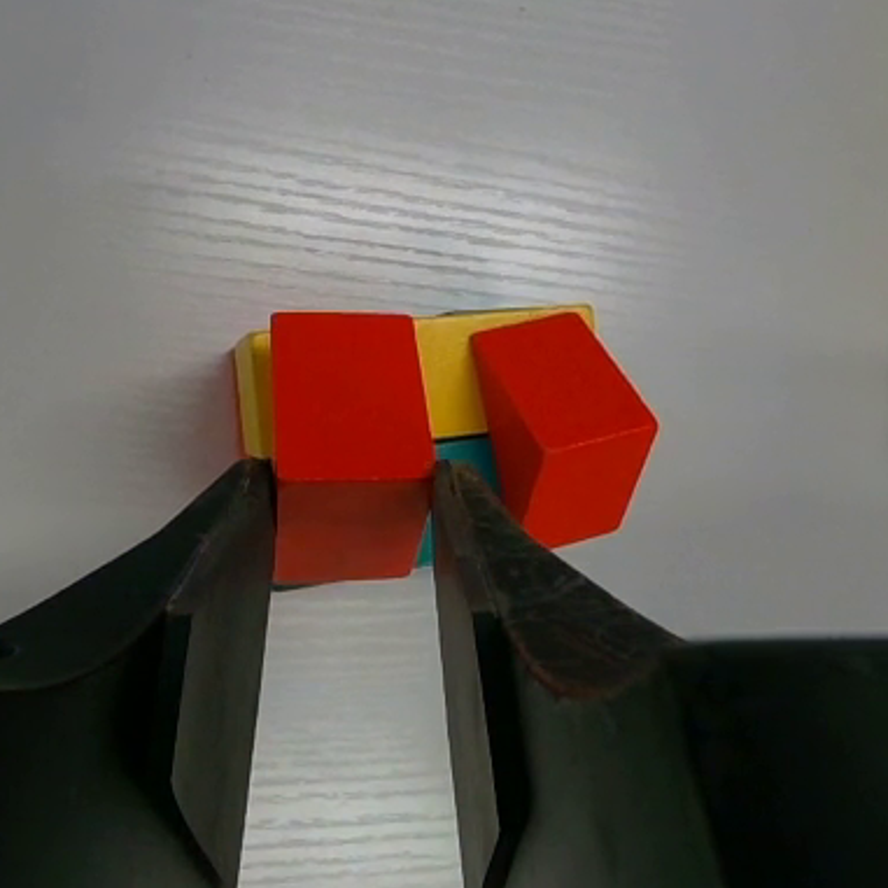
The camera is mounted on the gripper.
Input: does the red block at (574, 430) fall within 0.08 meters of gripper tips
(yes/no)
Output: Yes
